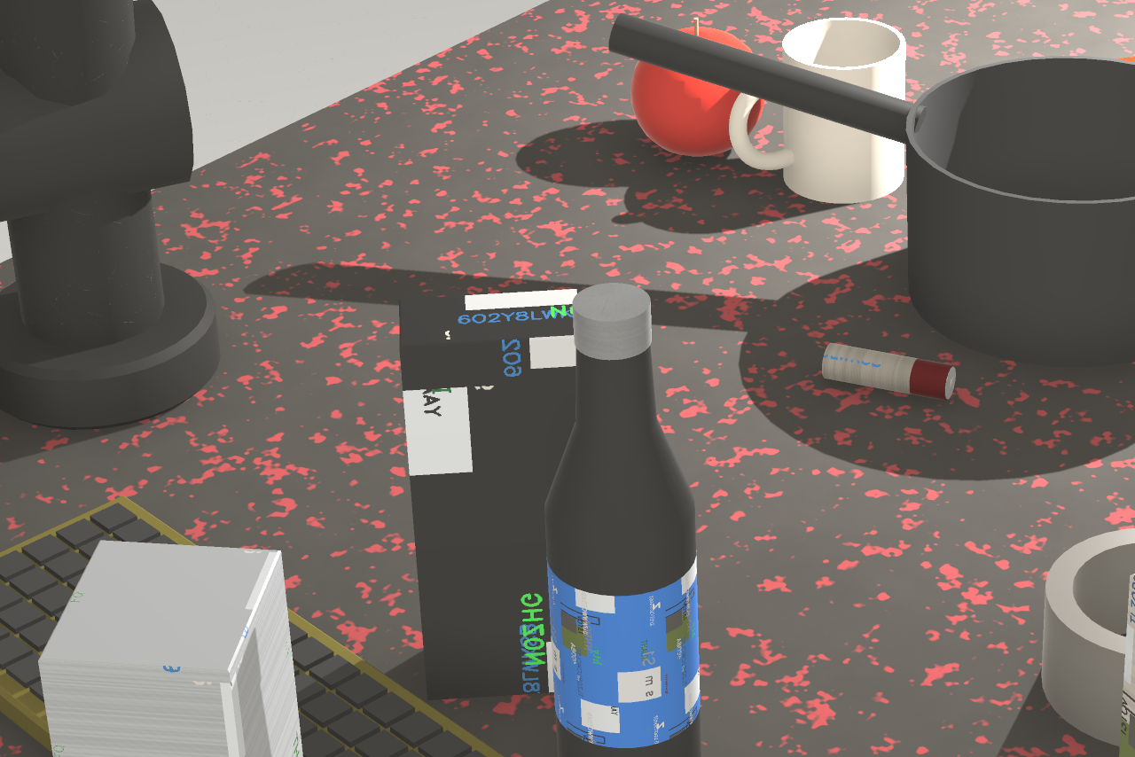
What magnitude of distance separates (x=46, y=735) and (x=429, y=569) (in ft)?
0.59

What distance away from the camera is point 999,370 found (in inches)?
63.06

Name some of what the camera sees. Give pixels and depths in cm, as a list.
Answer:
- bottle [622, 551]: 123.3 cm
- mug [824, 144]: 174.8 cm

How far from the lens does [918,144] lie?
1.66 m

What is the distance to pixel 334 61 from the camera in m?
4.13

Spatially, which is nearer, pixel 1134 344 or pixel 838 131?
pixel 1134 344

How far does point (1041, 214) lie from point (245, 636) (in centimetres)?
60.7

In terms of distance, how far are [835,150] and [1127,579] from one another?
429 mm

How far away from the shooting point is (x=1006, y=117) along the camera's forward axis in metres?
1.71

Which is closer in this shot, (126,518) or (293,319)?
(126,518)

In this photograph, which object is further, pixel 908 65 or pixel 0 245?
pixel 0 245

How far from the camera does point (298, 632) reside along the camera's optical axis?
1.40 meters

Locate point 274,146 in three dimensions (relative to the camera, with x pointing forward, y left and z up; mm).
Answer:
(1855, 172, 136)

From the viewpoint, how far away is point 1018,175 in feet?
5.66

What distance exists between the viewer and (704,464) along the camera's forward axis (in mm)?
1538

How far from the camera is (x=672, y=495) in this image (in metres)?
1.24

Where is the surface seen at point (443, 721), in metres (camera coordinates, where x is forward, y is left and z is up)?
(1.346, 0.053, -0.146)

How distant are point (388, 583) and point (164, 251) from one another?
1.182ft
